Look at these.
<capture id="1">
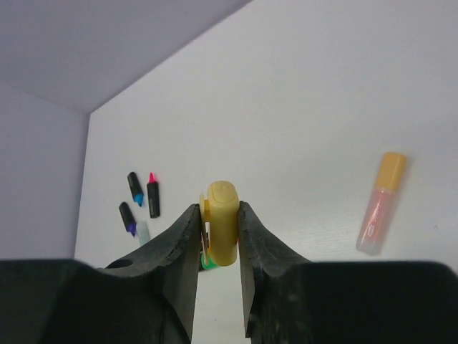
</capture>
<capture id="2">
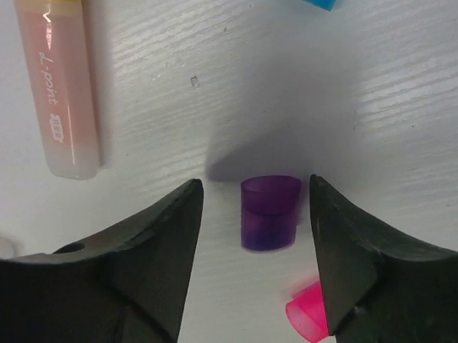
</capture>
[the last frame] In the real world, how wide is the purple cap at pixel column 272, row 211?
2.5cm
